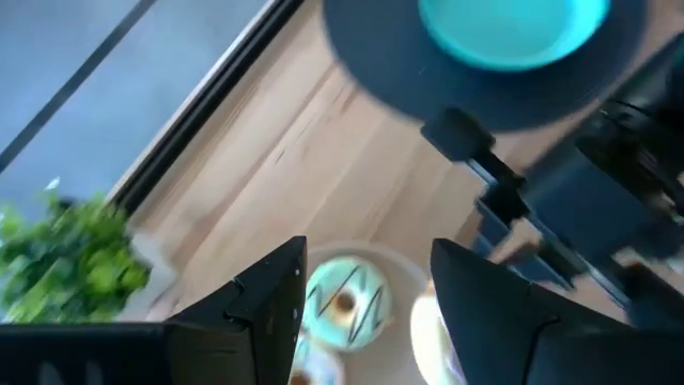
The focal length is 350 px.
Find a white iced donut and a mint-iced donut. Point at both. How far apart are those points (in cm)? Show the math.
White iced donut: pixel (316, 364), depth ≈ 31.0 cm
Mint-iced donut: pixel (347, 306), depth ≈ 32.3 cm
Gap in the image plane ≈ 5.6 cm
Depth gap = 32.3 − 31.0 = 1.3 cm
Straight-line distance = √(gap in the image plane² + depth gap²) = √(5.6² + 1.3²) = 5.7 cm
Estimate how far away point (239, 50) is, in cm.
43.5
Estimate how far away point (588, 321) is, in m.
0.060
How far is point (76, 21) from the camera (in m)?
1.781
